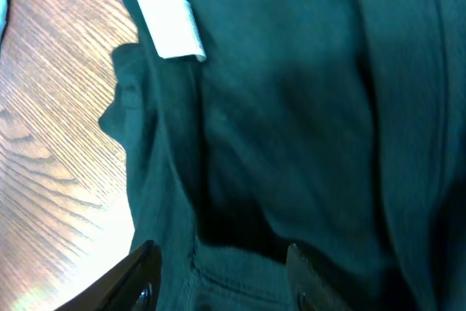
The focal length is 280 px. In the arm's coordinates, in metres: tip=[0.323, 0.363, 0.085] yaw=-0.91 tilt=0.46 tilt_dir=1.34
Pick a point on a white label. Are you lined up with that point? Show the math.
White label: at (170, 18)
Going straight down, the gripper lands at: (266, 196)
Error right in the picture ≈ -0.055 m
Error up in the picture ≈ 0.110 m
Picture right, in the arm's axes = (cos(yaw), sin(yaw)) = (cos(-0.91), sin(-0.91)) = (0.614, -0.790)
Picture up, in the arm's axes = (-sin(yaw), cos(yaw)) = (0.790, 0.614)
Move = error right · picture right + error up · picture up = -0.055 · (0.614, -0.790) + 0.110 · (0.790, 0.614) = (0.053, 0.111) m
Target = tip + move = (0.323, 0.363) + (0.053, 0.111) = (0.376, 0.474) m
Distance to move = √(0.053² + 0.111²) = 0.123 m
Lined up (within 0.02 m)? 0.123 ≥ 0.02, so no
